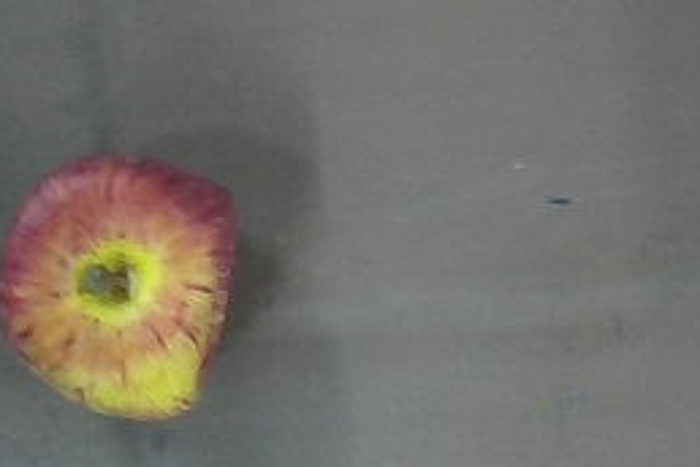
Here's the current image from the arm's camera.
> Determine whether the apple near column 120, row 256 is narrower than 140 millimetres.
yes
